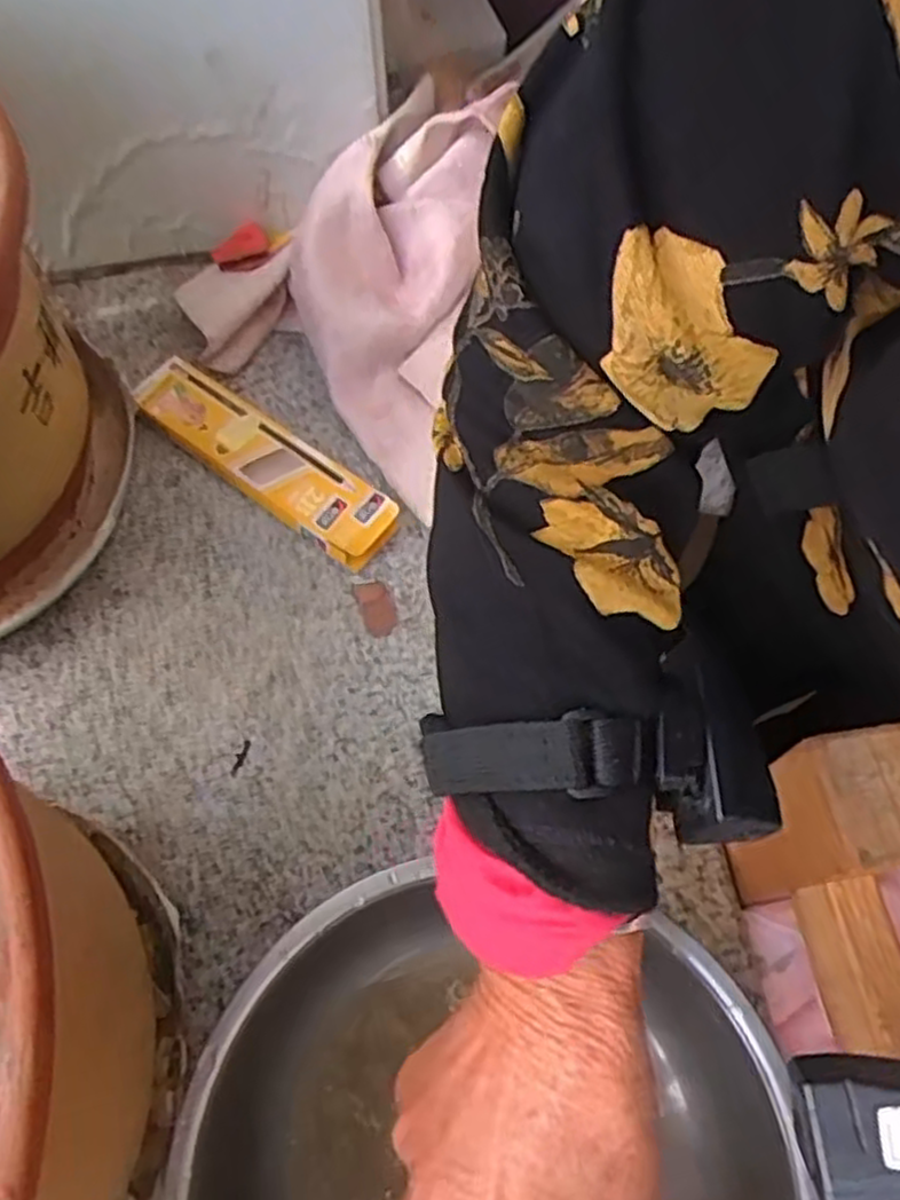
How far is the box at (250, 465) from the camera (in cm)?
60.3
